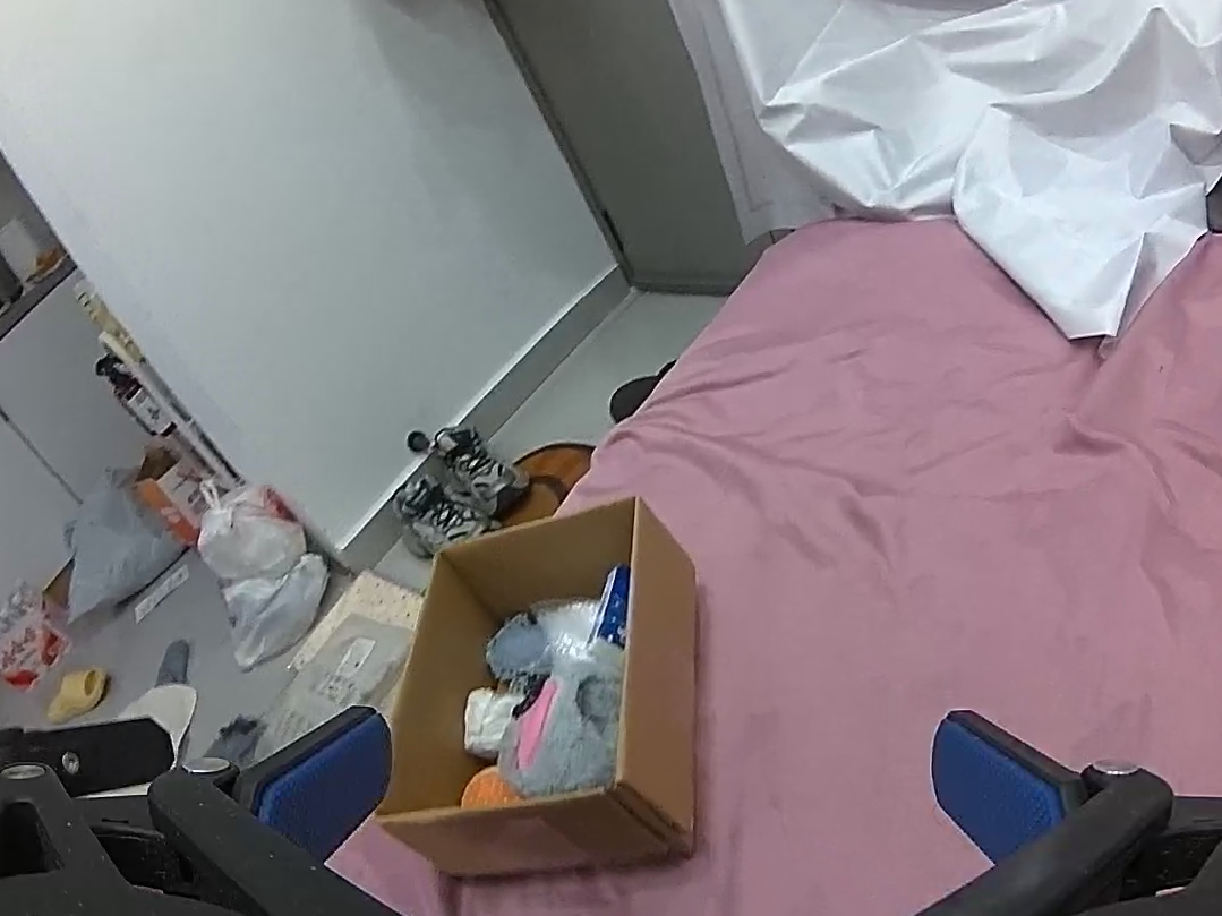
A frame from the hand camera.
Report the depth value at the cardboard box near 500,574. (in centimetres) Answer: I'd estimate 56.1 cm.
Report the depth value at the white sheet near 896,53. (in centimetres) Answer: I'd estimate 79.5 cm.
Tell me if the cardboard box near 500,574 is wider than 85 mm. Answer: yes
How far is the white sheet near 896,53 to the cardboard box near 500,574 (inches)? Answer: Somewhere around 27.1 in.
